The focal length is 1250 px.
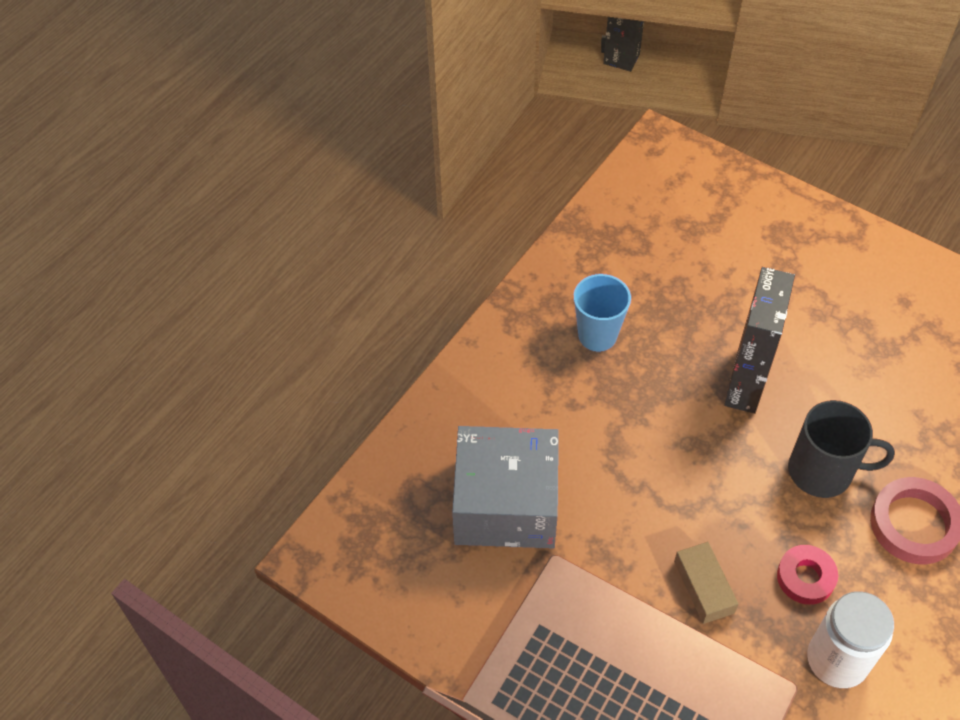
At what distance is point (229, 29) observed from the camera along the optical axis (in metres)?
3.166

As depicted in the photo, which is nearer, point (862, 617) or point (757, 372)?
point (862, 617)

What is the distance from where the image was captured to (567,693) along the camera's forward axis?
1443 millimetres

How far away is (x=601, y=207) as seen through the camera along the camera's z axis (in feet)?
6.114

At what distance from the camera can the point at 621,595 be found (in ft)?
4.950

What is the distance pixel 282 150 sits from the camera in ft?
9.625

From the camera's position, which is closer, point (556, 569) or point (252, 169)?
point (556, 569)

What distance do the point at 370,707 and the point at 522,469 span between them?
0.864m

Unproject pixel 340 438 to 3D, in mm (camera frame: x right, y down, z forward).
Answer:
(-278, 157, 2500)

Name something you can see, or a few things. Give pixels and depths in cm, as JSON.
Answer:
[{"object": "box", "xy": [759, 339], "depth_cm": 152.9}, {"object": "cup", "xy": [600, 304], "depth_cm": 172.1}]

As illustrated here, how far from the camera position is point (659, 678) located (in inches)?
57.14

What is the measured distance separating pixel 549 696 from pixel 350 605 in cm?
26.5

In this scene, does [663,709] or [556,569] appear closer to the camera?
[663,709]

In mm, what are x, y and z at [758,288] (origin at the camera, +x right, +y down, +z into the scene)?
(343, -88, 1544)

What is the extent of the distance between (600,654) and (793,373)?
0.489 metres

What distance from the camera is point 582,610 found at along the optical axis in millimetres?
1499

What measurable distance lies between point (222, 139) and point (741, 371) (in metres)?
1.739

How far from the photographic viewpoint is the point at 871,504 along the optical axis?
5.205 ft
